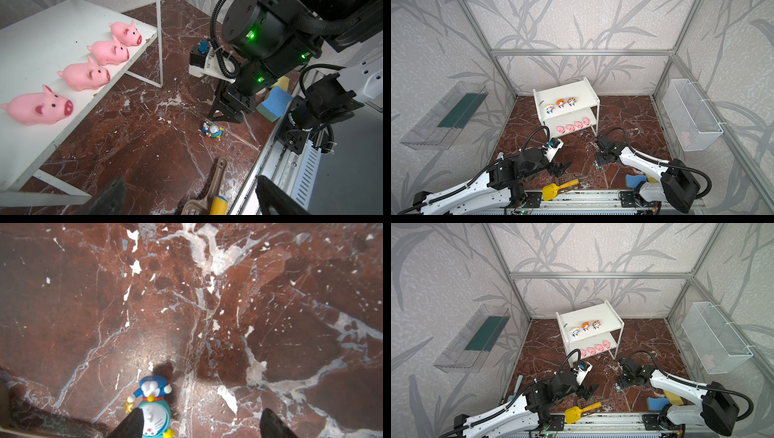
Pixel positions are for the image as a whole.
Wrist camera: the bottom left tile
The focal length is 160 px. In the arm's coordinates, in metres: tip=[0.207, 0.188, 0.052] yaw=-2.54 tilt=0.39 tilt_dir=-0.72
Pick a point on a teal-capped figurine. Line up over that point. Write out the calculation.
Teal-capped figurine: at (155, 415)
Where the gripper would land: (203, 381)
Offset right in the picture: about -0.035 m
Offset up in the picture: about -0.016 m
Picture right, in the arm's axes = (cos(yaw), sin(yaw)) = (cos(-2.54), sin(-2.54)) = (-0.824, -0.566)
Picture up, in the arm's axes = (-sin(yaw), cos(yaw)) = (0.566, -0.824)
Move = offset right * picture right + offset up * picture up = -0.035 * (-0.824, -0.566) + (-0.016) * (0.566, -0.824) = (0.020, 0.033) m
New position = tip + move = (0.207, 0.188) + (0.020, 0.033) = (0.227, 0.221) m
Length of the move = sqrt(0.020^2 + 0.033^2) = 0.039 m
Lined up before the move (within 0.02 m)? 0.039 >= 0.02, so no
